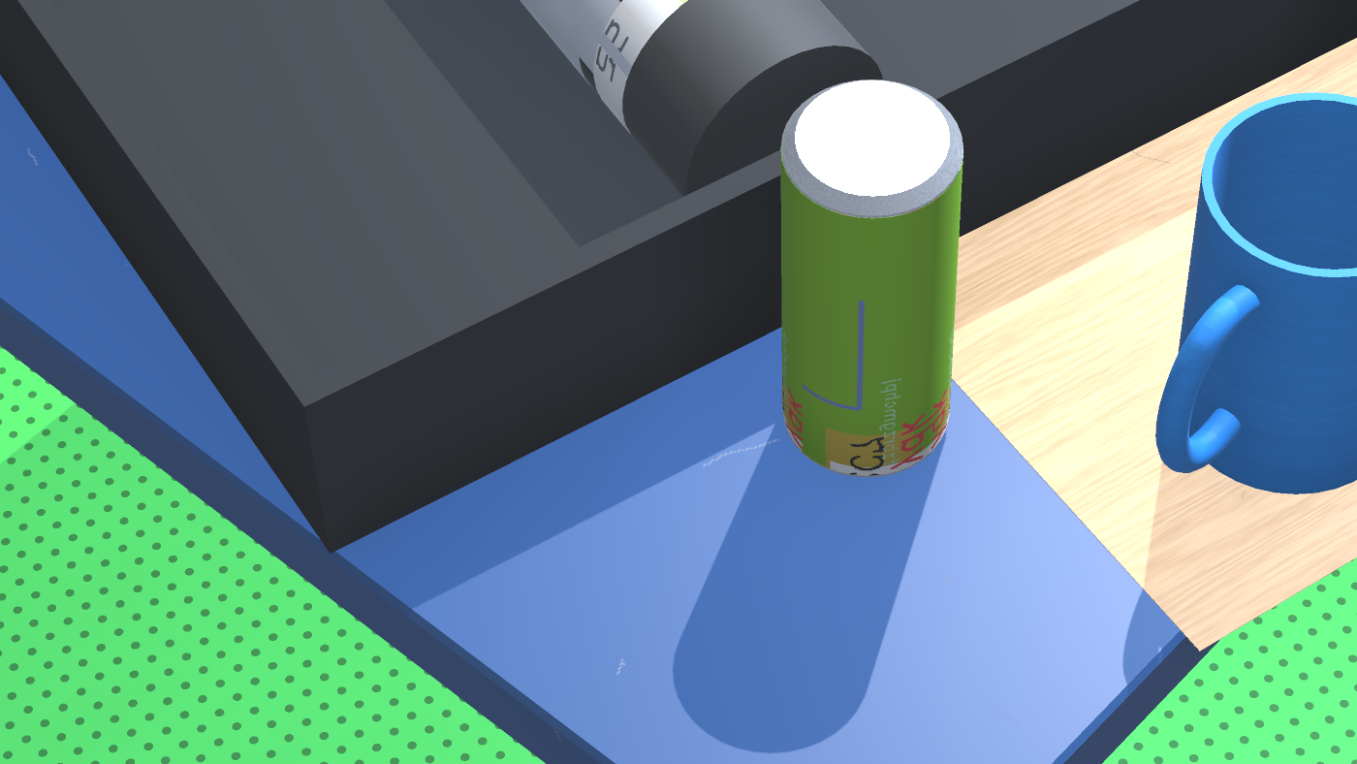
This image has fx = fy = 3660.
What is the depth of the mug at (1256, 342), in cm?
118.2
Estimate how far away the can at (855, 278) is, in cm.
108.8
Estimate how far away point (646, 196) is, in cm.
122.3
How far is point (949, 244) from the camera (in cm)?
107.8
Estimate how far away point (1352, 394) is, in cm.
110.7
